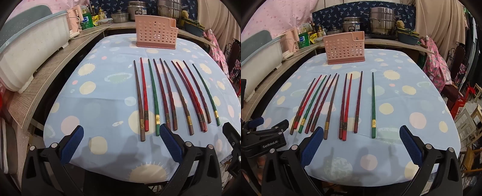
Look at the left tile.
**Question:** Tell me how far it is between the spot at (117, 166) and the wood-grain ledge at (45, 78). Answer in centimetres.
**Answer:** 28 cm

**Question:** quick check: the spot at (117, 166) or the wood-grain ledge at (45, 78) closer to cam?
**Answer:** The spot at (117, 166)

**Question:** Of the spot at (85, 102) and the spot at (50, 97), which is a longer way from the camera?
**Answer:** The spot at (50, 97)

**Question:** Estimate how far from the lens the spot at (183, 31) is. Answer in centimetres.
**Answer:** 53 cm

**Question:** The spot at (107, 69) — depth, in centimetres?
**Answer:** 27 cm

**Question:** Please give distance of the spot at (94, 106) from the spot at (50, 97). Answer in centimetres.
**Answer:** 50 cm

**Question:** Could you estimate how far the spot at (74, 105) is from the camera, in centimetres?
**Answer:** 20 cm

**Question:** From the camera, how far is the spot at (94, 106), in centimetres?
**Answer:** 20 cm

